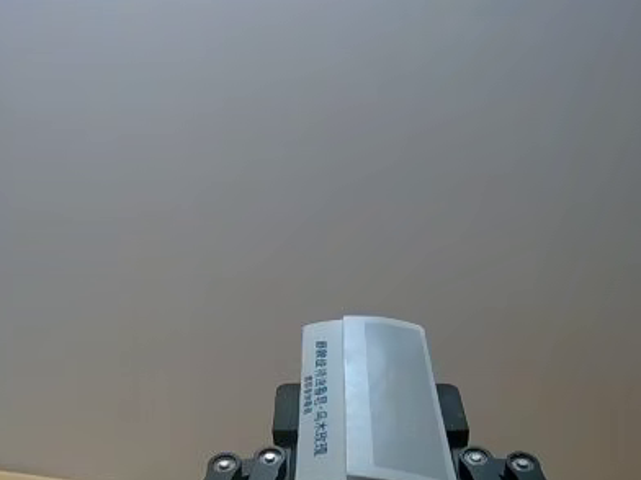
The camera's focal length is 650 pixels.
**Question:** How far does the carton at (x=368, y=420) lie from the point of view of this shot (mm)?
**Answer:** 145 mm.

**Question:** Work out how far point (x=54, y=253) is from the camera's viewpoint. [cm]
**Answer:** 53.8 cm.

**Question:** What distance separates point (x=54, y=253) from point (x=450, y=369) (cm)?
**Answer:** 33.6 cm.

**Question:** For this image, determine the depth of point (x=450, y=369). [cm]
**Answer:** 44.6 cm.

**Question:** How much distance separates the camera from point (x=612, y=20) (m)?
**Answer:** 0.409 m.

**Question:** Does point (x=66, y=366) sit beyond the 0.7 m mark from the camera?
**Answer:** No.

